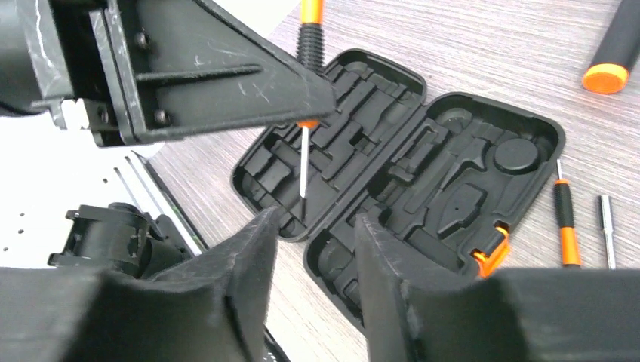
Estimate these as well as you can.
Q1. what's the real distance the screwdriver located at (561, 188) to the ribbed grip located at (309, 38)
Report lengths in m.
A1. 0.277 metres

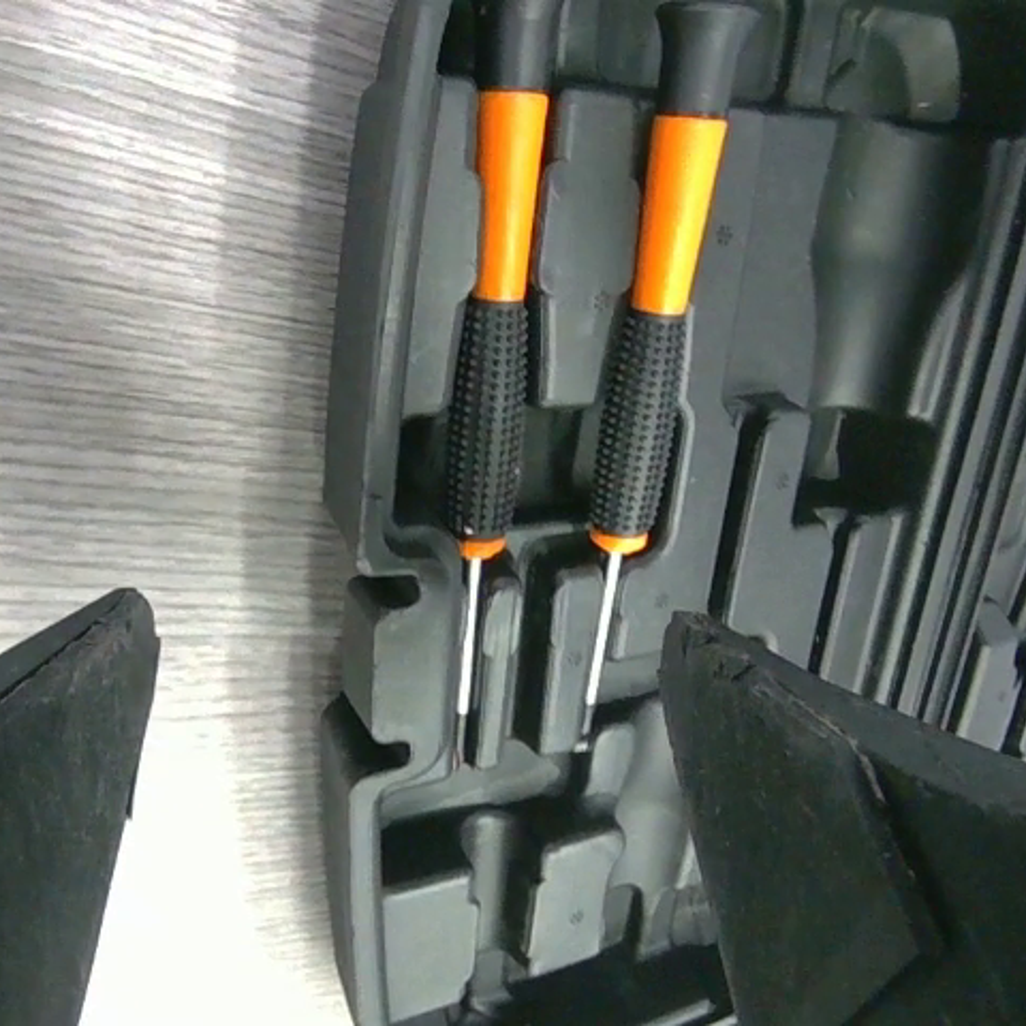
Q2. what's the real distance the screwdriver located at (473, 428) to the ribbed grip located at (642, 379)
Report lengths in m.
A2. 0.032 metres

